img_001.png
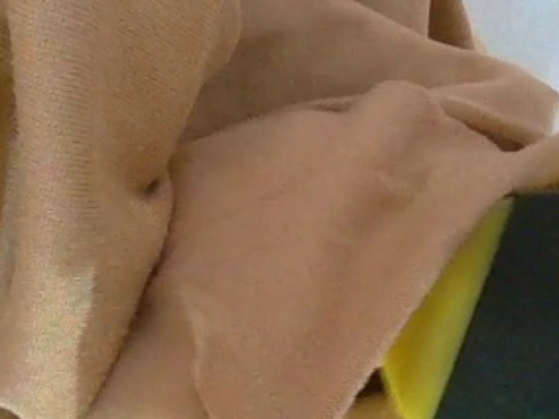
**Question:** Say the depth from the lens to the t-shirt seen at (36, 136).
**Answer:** about 83 mm

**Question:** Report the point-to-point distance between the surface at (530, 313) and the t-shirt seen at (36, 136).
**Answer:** about 62 mm

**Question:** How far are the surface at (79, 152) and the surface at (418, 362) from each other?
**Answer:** about 51 mm

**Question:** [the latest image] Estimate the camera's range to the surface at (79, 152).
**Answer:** about 85 mm

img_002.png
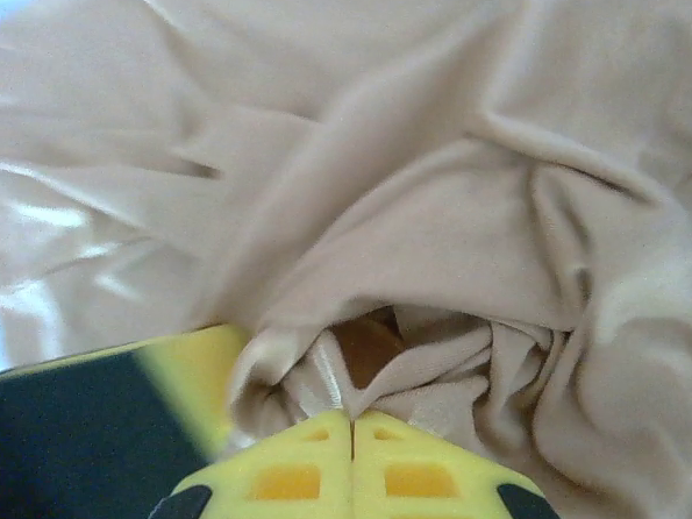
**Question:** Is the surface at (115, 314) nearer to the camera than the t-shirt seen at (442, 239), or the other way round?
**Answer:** the t-shirt seen at (442, 239)

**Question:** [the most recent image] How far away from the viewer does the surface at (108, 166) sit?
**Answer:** about 256 mm

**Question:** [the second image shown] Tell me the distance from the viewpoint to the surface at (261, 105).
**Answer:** about 200 mm

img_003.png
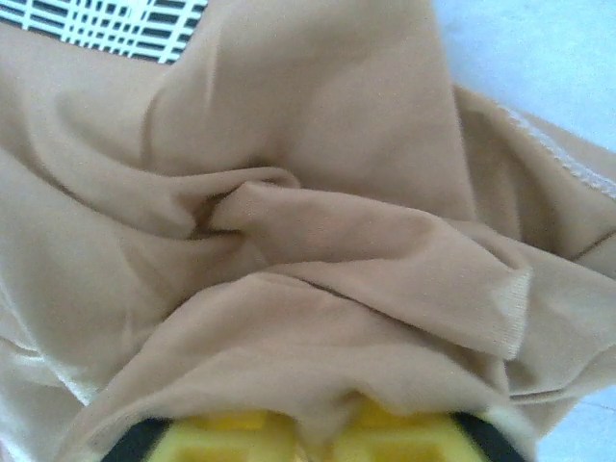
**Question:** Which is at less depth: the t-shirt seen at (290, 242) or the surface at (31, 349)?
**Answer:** the t-shirt seen at (290, 242)

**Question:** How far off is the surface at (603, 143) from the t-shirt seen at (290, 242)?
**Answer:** about 81 mm

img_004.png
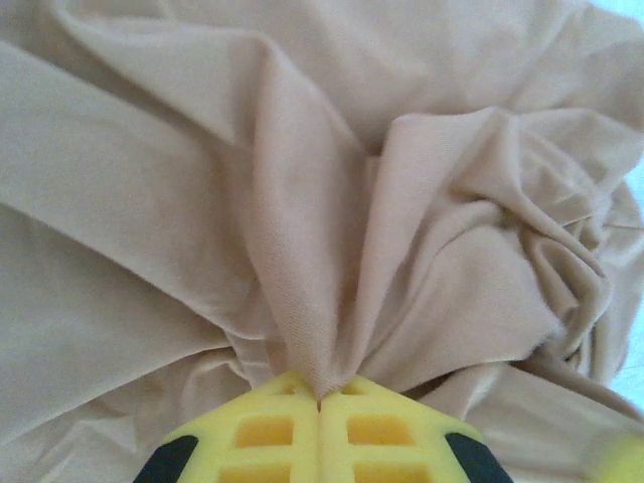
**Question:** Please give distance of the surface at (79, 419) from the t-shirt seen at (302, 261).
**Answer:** about 88 mm

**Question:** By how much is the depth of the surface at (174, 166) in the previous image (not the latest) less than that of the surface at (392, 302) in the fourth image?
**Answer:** 39 mm

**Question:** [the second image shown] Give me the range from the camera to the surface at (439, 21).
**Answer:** about 159 mm

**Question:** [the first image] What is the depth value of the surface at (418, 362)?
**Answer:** about 102 mm

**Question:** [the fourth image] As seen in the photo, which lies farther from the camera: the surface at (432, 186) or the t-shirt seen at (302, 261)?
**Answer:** the surface at (432, 186)

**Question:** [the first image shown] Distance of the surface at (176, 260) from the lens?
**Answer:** about 99 mm

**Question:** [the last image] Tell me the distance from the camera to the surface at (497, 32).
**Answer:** about 175 mm

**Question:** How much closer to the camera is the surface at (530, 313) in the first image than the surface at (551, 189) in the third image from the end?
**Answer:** 40 mm

